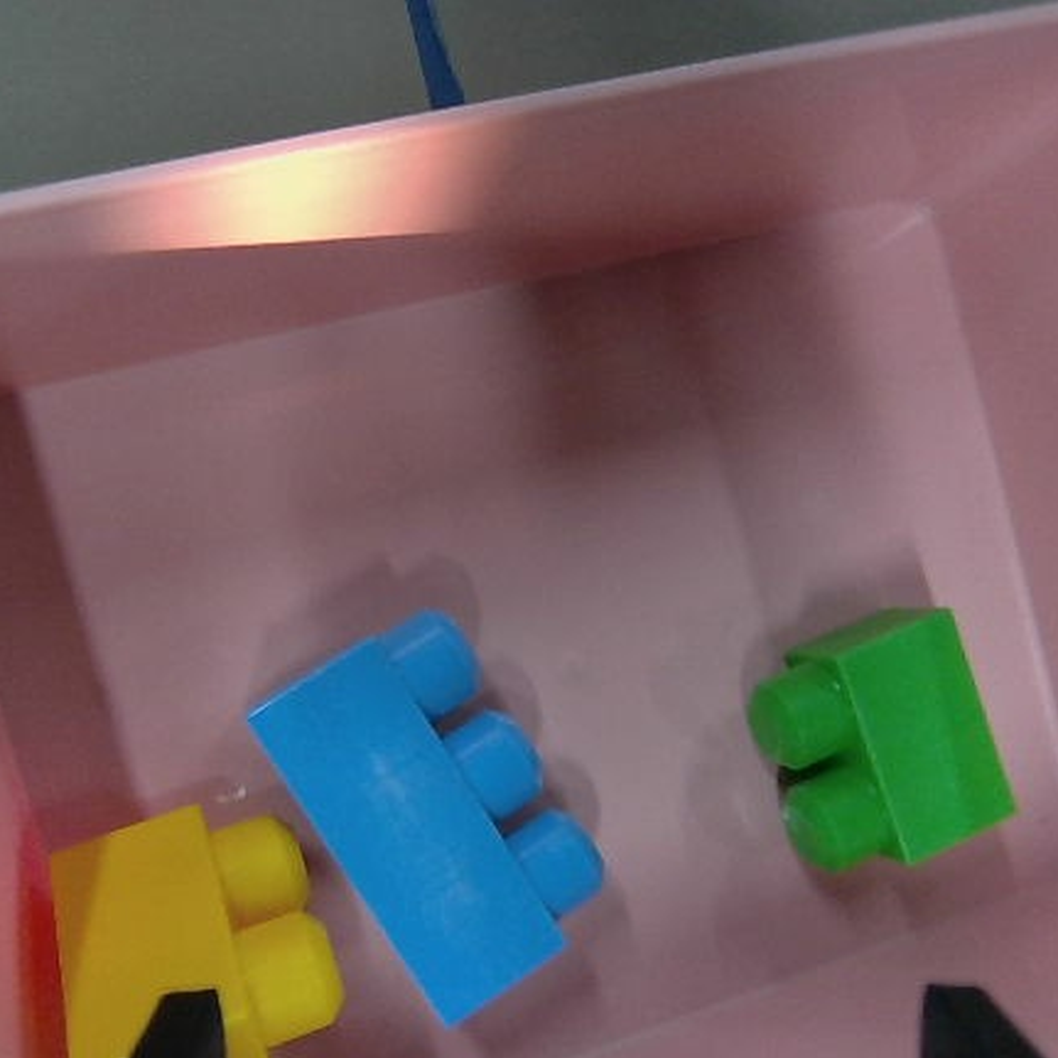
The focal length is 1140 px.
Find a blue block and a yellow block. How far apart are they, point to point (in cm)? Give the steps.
Blue block: pixel (403, 801), depth ≈ 28.3 cm
Yellow block: pixel (170, 904), depth ≈ 27.9 cm
Difference across the image ≈ 6.2 cm
Depth difference = 28.3 − 27.9 = 0.4 cm
Distance = √(difference across the image² + depth difference²) = √(6.2² + 0.4²) = 6.2 cm
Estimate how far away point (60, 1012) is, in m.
0.266
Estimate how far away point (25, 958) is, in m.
0.256
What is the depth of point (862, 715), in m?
0.309
